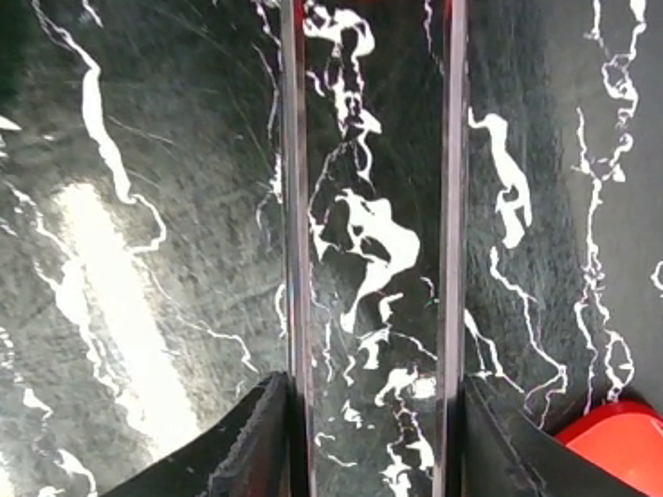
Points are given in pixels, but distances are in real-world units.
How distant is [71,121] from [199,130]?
0.046 metres

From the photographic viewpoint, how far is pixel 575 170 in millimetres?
268

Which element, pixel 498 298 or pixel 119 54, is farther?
pixel 498 298

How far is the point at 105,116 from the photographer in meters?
0.267

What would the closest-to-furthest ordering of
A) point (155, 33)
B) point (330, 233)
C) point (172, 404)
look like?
point (155, 33), point (330, 233), point (172, 404)

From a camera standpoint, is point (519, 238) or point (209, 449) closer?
point (209, 449)

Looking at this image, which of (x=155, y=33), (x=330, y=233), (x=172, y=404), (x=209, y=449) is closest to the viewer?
(x=209, y=449)

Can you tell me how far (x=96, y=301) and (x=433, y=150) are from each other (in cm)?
14.6

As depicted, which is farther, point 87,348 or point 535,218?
point 87,348

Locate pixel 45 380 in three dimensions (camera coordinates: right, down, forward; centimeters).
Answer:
(-11.9, 5.6, 30.0)

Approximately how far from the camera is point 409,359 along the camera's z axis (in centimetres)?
29.4

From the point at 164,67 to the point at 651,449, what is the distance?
0.256m

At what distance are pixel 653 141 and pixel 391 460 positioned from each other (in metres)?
0.172

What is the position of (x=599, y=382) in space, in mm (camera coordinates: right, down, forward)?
(116, 58, 295)

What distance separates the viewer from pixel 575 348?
0.290 metres

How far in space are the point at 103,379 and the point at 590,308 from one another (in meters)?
0.205

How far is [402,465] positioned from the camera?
309mm

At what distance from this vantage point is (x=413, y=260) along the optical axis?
0.281 metres

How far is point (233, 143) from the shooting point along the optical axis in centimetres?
26.9

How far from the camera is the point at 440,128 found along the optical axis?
0.869 ft

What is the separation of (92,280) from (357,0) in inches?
5.80

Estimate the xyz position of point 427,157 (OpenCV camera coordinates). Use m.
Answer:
(0.037, -0.034, 0.268)

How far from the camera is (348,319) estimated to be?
28.9 cm
